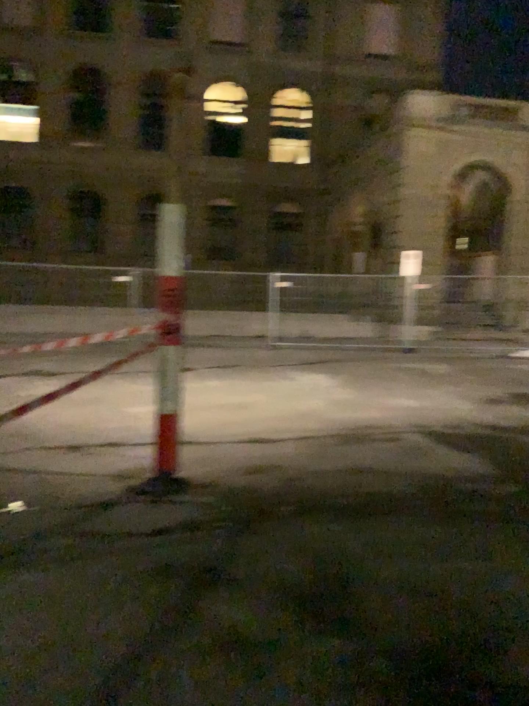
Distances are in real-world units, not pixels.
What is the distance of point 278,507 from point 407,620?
4.68ft

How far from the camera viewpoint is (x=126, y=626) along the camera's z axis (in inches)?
95.0

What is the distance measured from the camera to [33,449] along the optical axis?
483cm

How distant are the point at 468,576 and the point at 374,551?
1.59ft

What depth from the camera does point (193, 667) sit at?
215 cm

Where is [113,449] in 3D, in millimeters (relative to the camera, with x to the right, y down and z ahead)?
(-1272, 881, 4965)

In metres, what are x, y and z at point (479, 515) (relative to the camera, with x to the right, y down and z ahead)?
(1.35, 1.07, 3.68)

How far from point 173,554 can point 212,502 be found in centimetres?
83

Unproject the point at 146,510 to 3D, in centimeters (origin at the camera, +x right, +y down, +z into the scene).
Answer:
(-74, 104, 369)

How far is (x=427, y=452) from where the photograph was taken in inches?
195

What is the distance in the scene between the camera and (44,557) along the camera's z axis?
3021 mm

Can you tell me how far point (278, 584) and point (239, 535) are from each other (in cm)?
60

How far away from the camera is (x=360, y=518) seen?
3.61 metres

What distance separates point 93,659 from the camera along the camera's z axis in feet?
7.19

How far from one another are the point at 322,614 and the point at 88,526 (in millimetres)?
1554

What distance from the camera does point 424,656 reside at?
2238mm

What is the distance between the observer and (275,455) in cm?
496
